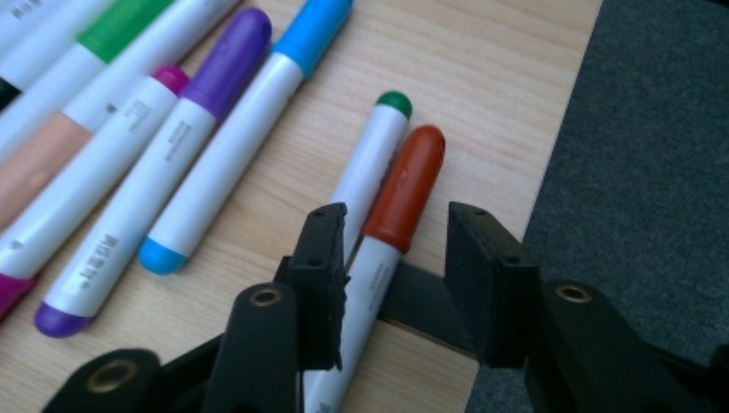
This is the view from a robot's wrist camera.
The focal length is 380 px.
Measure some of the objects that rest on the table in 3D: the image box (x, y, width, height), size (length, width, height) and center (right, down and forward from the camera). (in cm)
1. purple marker: [34, 9, 238, 328], [13.2, 1.7, 1.6], [-7.0, -1.6, 13.7] cm

